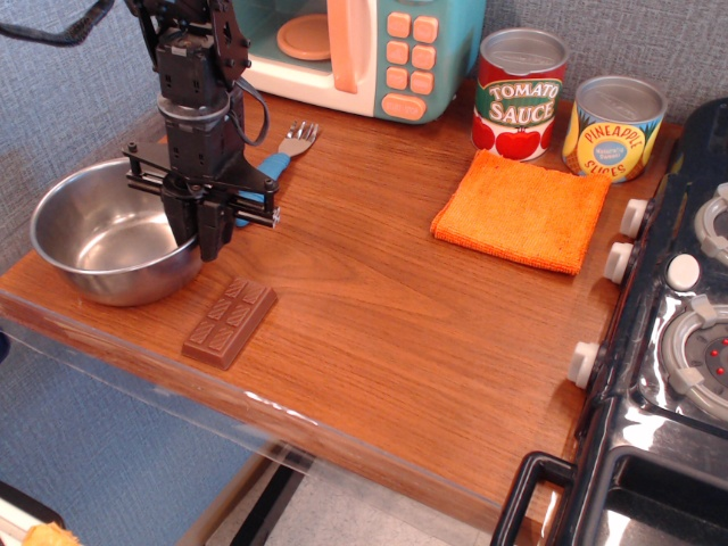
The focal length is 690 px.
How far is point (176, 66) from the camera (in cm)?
36.9
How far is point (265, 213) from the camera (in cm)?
42.3
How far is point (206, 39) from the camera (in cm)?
37.4
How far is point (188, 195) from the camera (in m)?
0.435
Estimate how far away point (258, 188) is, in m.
0.411
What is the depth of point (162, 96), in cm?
39.2
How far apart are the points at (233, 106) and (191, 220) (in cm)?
8.2
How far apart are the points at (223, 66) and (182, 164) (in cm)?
7.1
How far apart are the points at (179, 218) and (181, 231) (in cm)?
1.0
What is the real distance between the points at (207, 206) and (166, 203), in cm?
3.0
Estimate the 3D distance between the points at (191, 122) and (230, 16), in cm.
6.0
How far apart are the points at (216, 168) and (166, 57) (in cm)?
7.2
